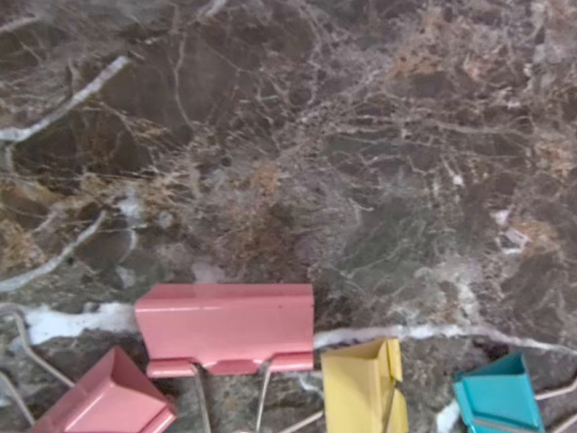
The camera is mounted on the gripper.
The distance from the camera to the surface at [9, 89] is 0.15m.
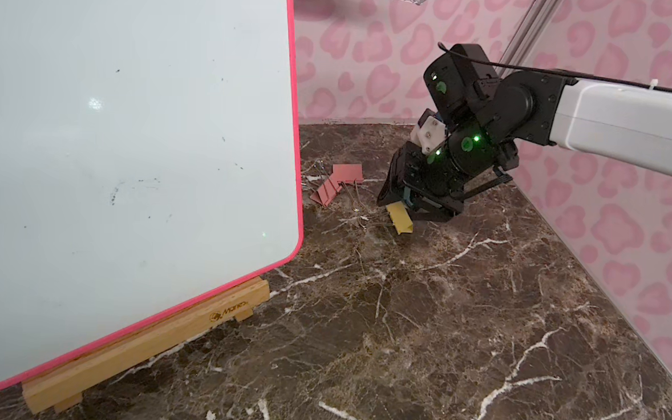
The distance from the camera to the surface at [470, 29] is 0.72m.
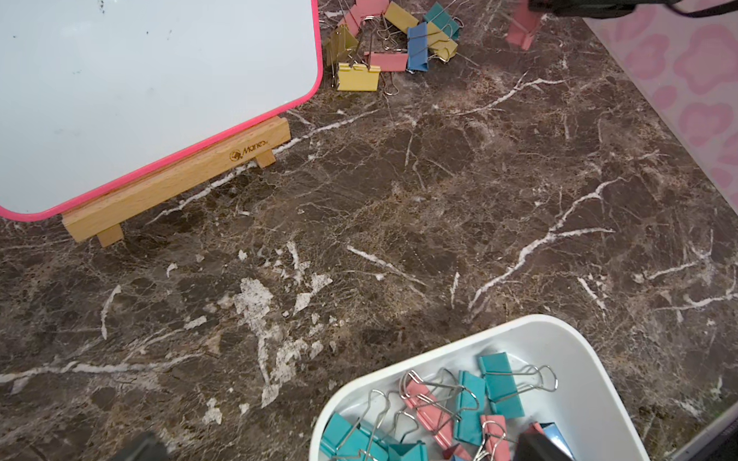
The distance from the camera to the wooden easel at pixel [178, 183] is 0.29m.
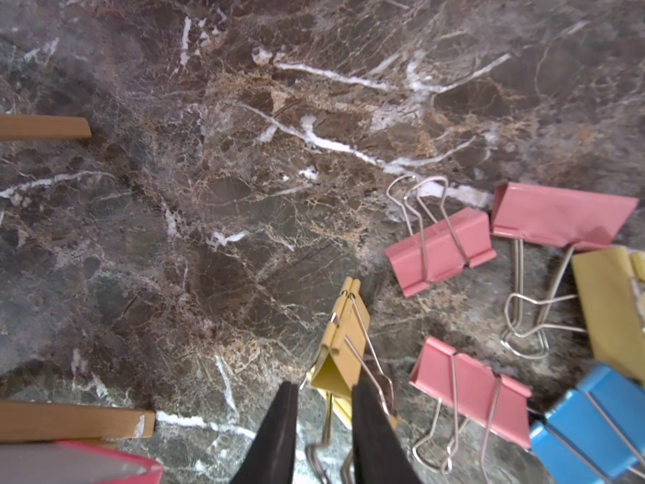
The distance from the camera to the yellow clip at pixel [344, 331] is 0.12m.
